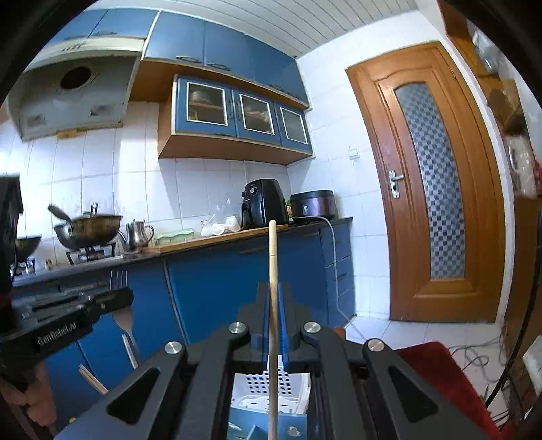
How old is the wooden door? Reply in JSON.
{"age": null, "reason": "can't tell from the photo"}
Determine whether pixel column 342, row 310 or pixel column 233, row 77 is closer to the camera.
pixel column 233, row 77
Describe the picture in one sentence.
A fisheye view of a kitchen with blue cabinets, white tiled walls and a brown wooden door, with black gripper parts and a thin wooden stick in the foreground.
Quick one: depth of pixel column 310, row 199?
1.331 m
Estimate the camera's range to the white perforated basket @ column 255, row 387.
0.256 m
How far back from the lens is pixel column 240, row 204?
1.155 m
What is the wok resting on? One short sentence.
The wok is on the stove.
